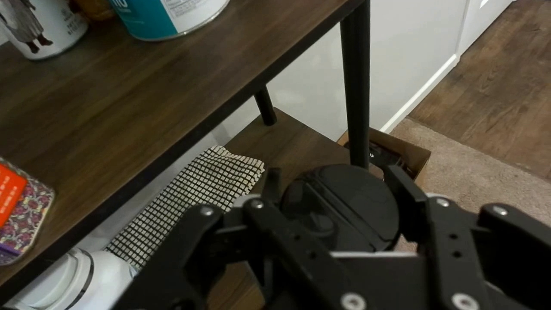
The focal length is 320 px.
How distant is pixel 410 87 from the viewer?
152.4 centimetres

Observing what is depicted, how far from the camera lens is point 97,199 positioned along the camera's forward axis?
0.178 m

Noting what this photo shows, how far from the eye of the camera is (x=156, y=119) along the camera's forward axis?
0.208 m

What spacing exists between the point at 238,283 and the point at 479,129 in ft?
4.735

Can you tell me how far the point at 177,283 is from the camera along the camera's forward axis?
83 mm

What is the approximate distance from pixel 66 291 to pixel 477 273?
1.045 feet

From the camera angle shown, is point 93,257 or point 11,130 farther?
point 93,257

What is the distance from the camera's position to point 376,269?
0.090 m

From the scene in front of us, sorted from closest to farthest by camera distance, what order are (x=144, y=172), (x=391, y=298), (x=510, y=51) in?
(x=391, y=298) → (x=144, y=172) → (x=510, y=51)

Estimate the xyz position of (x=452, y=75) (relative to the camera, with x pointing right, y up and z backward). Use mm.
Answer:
(949, 434, -1717)

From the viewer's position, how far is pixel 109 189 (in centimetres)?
18.1

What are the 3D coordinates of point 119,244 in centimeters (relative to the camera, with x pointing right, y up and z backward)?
(-29.5, -16.6, -58.9)

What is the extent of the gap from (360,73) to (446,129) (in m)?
1.369

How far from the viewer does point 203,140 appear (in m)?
0.755

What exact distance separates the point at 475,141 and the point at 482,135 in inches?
1.95

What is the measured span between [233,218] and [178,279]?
4.0 centimetres

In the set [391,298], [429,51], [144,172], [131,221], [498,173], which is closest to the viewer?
[391,298]

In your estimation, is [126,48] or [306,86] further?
[306,86]

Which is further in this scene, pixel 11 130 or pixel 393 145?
pixel 393 145

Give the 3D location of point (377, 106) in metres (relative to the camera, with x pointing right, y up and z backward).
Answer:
(0.436, 0.213, -1.381)

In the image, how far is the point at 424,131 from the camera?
5.079 feet

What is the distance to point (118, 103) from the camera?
0.747 ft

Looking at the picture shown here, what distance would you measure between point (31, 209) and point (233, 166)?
1.492 feet
